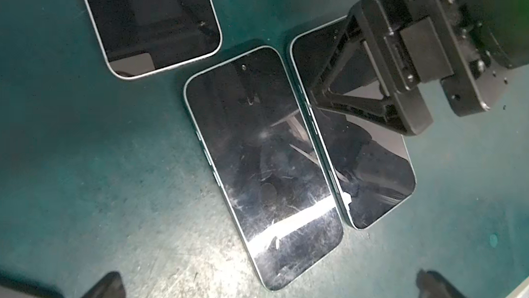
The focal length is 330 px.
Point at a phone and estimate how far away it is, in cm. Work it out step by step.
Location: (241, 102)
Edges: (225, 61), (308, 268)
Size in pixels = sqrt((308 - 225)^2 + (268 - 61)^2) = 223 px
Physical size: about 14.6 cm
Depth = focal length * physical size / size in pixels = 330 * 14.6 / 223 = 21.6 cm
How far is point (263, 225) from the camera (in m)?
0.221
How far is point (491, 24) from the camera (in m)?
0.143
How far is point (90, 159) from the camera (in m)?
0.189
